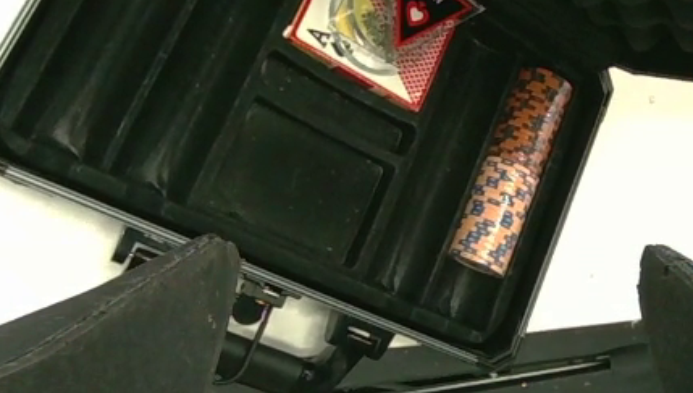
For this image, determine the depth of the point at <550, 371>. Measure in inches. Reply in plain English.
From the lens, the point at <550, 371> is about 19.9 in away.
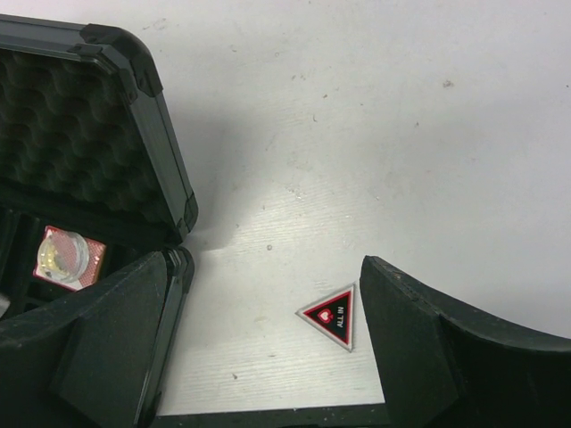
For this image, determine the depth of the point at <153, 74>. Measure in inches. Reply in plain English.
From the lens, the point at <153, 74> is about 11.5 in away.
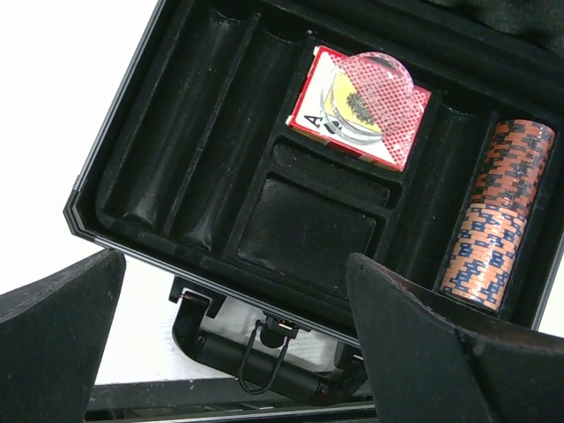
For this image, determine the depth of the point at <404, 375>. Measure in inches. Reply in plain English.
From the lens, the point at <404, 375> is about 3.8 in away.
